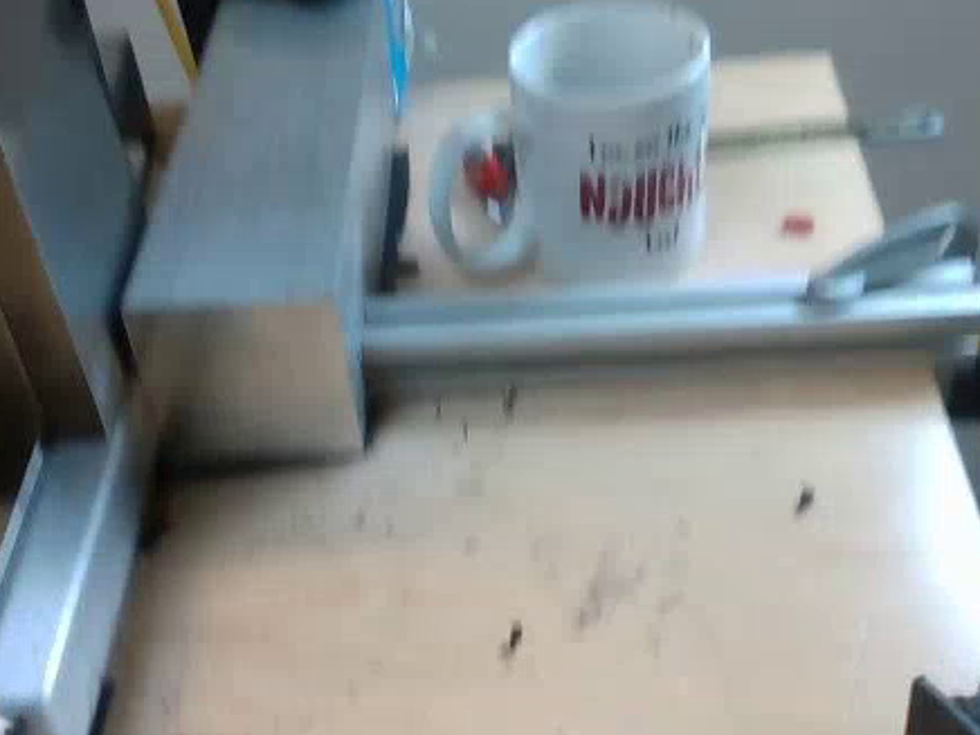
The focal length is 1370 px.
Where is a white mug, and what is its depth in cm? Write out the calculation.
Position in the image: (608, 115)
Edge pixels: (447, 134), (703, 142)
Size in the image = sqrt((703 - 447)**2 + (142 - 134)**2) = 256 px
Physical size ~ 10.4 cm
Distance from the camera = focal length * physical size / size in the image = 1370 * 10.4 / 256 = 55.7 cm
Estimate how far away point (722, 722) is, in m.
0.423
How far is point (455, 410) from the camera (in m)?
0.543
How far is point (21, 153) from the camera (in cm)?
42.2
